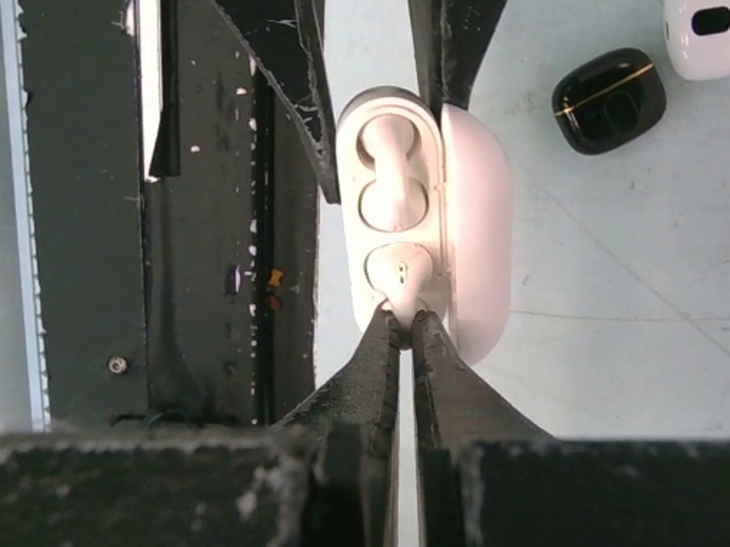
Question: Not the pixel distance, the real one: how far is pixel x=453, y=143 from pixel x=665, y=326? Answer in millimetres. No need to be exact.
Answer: 263

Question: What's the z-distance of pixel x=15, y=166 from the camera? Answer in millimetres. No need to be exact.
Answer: 336

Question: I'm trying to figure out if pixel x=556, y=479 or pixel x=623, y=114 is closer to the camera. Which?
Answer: pixel x=556, y=479

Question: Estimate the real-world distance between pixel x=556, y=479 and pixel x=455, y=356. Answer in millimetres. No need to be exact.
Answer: 76

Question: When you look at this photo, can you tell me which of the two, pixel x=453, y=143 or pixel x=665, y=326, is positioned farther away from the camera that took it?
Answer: pixel x=665, y=326

